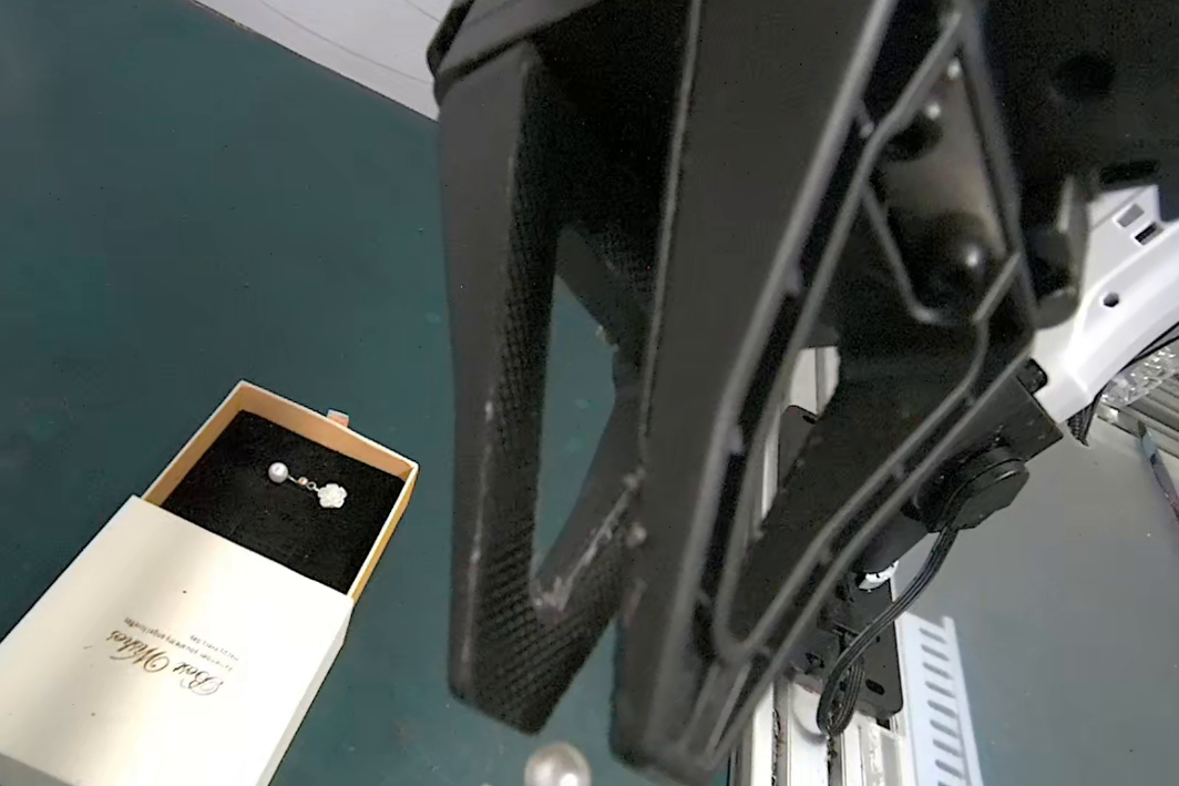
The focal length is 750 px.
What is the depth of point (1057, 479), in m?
0.573
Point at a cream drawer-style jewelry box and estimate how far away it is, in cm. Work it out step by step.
Position in the image: (149, 684)
Opposite edges: (80, 553), (322, 681)
Apparent span = √((322 - 80)² + (681 - 553)²) = 274 px
Actual span ≈ 9.2 cm
Distance from the camera = focal length · actual span / apparent span = 750 · 9.2 / 274 = 25.2 cm
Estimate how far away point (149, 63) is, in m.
0.493
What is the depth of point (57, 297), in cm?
35.8
